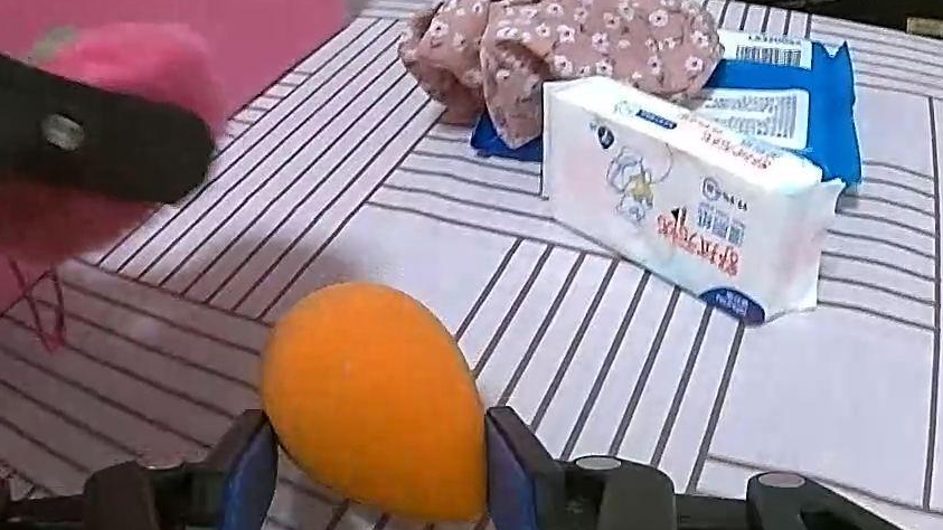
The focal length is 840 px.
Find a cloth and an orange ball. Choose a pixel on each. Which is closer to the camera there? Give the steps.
Cloth: at (488, 45), depth ~ 24.6 cm
Orange ball: at (370, 394), depth ~ 13.3 cm
Comparison: 13.3 < 24.6
Answer: orange ball
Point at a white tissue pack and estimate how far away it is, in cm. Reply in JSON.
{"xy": [731, 217], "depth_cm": 19.3}
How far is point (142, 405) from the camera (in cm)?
21.5
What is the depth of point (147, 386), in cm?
22.1
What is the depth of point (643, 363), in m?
0.20
